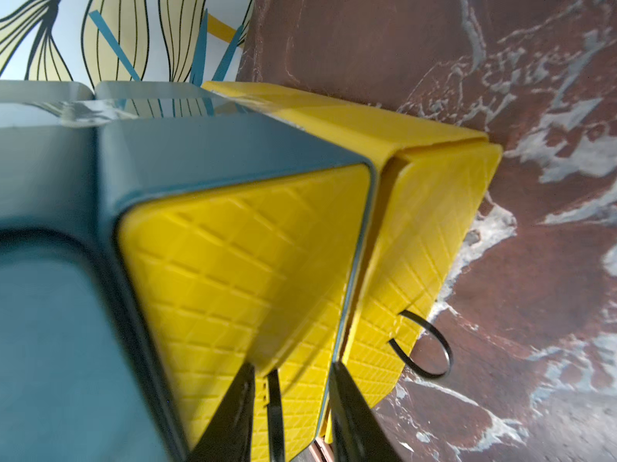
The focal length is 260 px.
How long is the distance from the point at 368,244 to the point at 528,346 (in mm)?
106

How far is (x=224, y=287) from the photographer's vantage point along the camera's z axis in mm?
67

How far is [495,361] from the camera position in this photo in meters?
0.150

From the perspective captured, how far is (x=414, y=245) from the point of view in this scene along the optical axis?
0.367ft

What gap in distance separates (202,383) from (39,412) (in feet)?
0.124

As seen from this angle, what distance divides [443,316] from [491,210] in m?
0.069

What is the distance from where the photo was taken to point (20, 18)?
0.216 m

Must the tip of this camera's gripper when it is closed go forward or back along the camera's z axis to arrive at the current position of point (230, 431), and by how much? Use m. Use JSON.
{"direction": "back", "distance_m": 0.032}

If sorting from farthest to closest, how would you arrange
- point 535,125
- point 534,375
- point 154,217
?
point 534,375 > point 535,125 > point 154,217

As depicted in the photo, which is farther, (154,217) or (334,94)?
(334,94)

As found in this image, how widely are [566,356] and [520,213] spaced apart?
0.203ft

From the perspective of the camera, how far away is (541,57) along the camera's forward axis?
0.106 m

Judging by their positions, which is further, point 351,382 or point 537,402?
point 537,402

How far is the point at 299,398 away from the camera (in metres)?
0.126

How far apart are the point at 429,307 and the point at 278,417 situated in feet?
0.364

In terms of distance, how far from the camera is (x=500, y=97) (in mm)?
120

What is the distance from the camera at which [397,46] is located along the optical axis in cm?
15.0

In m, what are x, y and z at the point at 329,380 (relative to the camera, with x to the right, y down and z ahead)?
(0.007, 0.049, 0.093)

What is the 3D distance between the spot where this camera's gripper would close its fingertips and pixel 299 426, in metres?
0.070

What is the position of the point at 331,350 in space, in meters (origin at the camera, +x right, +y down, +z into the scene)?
(0.010, 0.051, 0.119)

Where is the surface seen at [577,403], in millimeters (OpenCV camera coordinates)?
(118, 71, 125)

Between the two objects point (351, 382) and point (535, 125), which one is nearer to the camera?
point (351, 382)

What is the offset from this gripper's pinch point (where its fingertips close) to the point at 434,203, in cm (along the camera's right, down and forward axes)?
(5.5, -5.9, 0.9)

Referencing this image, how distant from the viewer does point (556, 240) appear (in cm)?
11.7

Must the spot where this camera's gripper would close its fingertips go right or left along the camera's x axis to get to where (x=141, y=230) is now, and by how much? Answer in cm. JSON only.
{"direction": "left", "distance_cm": 2.6}

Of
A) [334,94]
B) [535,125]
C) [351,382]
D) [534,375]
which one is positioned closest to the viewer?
[351,382]
